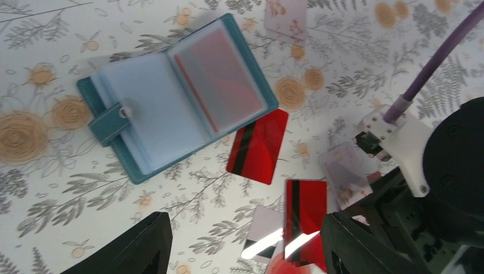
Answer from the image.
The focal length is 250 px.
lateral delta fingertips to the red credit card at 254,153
Right: 0.3 inches
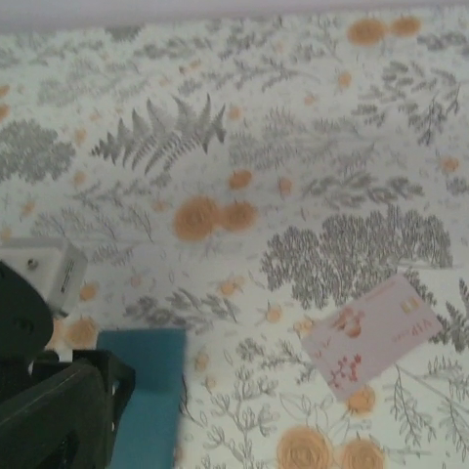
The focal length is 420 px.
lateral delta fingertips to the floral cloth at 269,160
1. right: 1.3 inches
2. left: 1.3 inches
2.
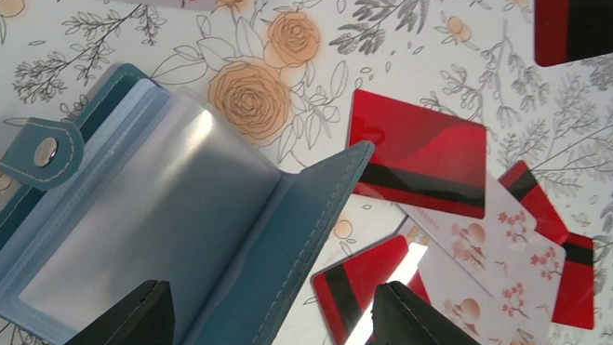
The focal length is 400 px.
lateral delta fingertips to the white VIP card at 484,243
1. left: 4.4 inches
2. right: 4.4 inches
2.
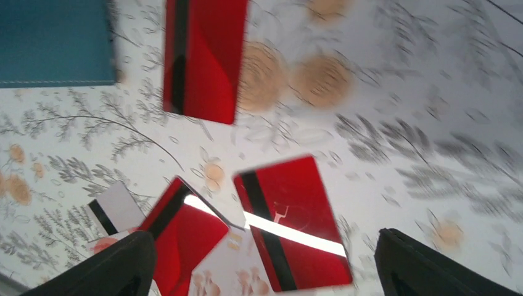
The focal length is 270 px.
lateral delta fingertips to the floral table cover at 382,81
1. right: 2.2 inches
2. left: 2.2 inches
1.
